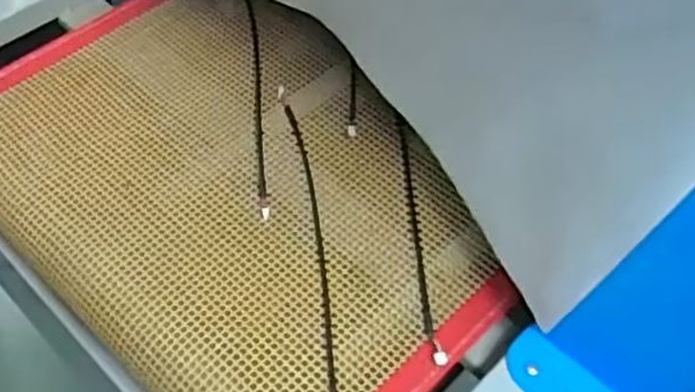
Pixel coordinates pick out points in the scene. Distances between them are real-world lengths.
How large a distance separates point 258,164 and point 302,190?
4.0 centimetres

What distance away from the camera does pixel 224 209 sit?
51.2cm

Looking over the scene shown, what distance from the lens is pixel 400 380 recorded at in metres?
0.44

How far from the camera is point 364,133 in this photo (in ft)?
1.82

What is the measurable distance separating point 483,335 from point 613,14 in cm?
21.8

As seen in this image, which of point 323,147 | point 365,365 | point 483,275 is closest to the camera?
point 365,365

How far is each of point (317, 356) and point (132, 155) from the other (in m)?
0.21

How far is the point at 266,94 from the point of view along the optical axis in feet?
1.88

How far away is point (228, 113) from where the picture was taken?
55.9 centimetres

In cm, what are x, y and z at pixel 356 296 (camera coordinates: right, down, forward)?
(0.4, 6.3, 48.0)

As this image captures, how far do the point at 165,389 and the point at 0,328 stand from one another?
701 millimetres

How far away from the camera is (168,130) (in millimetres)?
548

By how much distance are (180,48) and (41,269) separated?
0.22 m

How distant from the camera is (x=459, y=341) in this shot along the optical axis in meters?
0.46

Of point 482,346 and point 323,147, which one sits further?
point 323,147

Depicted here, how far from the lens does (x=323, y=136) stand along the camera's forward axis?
1.824 feet

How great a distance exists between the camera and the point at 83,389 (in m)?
0.99

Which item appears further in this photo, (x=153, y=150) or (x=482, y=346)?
(x=153, y=150)

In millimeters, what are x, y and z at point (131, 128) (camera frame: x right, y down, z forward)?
(-163, -51, 547)

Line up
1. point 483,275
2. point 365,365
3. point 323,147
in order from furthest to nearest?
point 323,147
point 483,275
point 365,365

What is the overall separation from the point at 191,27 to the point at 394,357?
32.2 cm

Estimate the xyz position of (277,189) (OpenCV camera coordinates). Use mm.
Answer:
(-49, -4, 519)

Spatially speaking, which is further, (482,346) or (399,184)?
(399,184)
